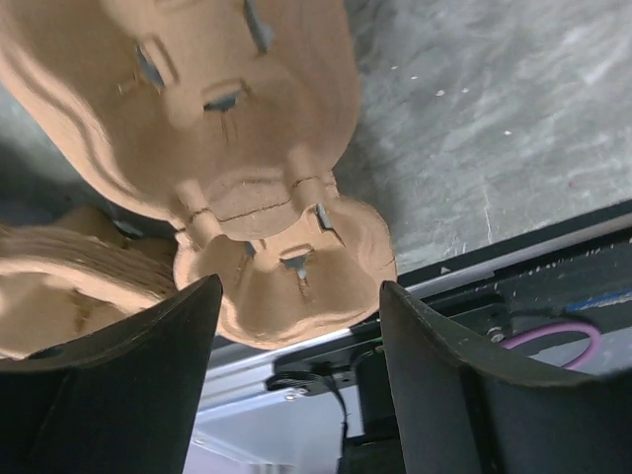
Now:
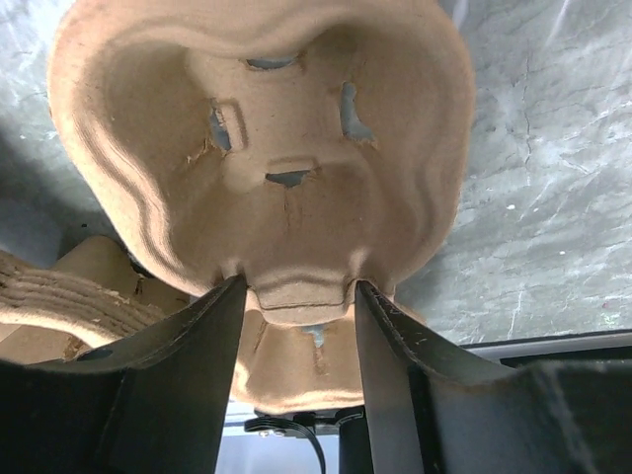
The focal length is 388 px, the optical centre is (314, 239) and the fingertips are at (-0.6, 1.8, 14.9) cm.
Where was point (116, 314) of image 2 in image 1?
[97, 256]
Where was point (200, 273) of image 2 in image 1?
[156, 195]
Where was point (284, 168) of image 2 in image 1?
[217, 94]
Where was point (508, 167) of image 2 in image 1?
[422, 50]
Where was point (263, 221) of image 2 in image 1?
[205, 144]
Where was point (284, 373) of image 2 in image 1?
[276, 310]
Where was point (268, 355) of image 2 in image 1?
[257, 296]
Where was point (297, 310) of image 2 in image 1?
[251, 216]
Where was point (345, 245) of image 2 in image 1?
[281, 147]
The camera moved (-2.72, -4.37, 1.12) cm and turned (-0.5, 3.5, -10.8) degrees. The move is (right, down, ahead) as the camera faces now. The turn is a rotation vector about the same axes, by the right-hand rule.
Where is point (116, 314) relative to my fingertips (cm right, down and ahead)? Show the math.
Same point in image 1: (97, 256)
Lens distortion: small
Corrected for the turn = (97, 256) rotated by (0.5, -3.5, 10.8) degrees = (66, 208)
Shift in y = 208 − 314 = -106 px
Pixels from centre = 208 − 239 = -31 px
Depth = (focal length × move down − pixels from centre × move ahead) / shift = (388 × (-4.37) − (-31) × 1.12) / (-106) = (-1695.56 − (-34.72)) / (-106) = -1660.84 / (-106) = 15.7 cm
Right of the camera = (x − centre x) × depth / focal length = (116 − 314) × 15.7 / 388 = -8.0 cm
Down from the camera = (y − centre y) × depth / focal length = (314 − 239) × 15.7 / 388 = 3.0 cm
From the fingertips = (right, down, depth) − fingertips = (-8.0, 3.0, 15.7) − (-0.6, 1.8, 14.9) = (-7.4, 1.2, 0.8) cm
Between the fingers? no
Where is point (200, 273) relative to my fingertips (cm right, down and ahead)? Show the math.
Same point in image 1: (156, 195)
Lens distortion: small
Corrected for the turn = (156, 195) rotated by (0.5, -3.5, 10.8) degrees = (139, 158)
Shift in y = 158 − 273 = -115 px
Pixels from centre = 158 − 239 = -81 px
Depth = (focal length × move down − pixels from centre × move ahead) / shift = (388 × (-4.37) − (-81) × 1.12) / (-115) = (-1695.56 − (-90.72)) / (-115) = -1604.84 / (-115) = 14.0 cm
Right of the camera = (x − centre x) × depth / focal length = (200 − 314) × 14.0 / 388 = -4.1 cm
Down from the camera = (y − centre y) × depth / focal length = (273 − 239) × 14.0 / 388 = 1.2 cm
From the fingertips = (right, down, depth) − fingertips = (-4.1, 1.2, 14.0) − (-0.6, 1.8, 14.9) = (-3.5, -0.6, -0.9) cm
Between the fingers? maybe
